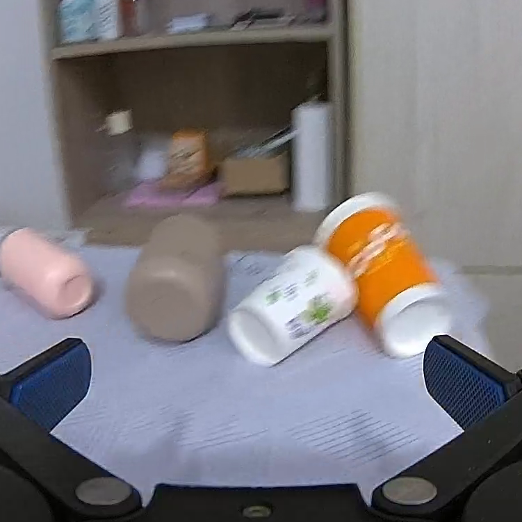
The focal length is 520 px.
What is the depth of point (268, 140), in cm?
101.3
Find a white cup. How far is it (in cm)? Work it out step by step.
Position in the image: (297, 315)
Edge pixels: (245, 357), (338, 263)
Size in pixels = sqrt((338 - 245)^2 + (357 - 263)^2) = 132 px
Real size: about 10.1 cm
Depth = focal length * real size / size in pixels = 520 * 10.1 / 132 = 39.8 cm
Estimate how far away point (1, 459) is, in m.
0.06
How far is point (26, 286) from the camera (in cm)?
44.4
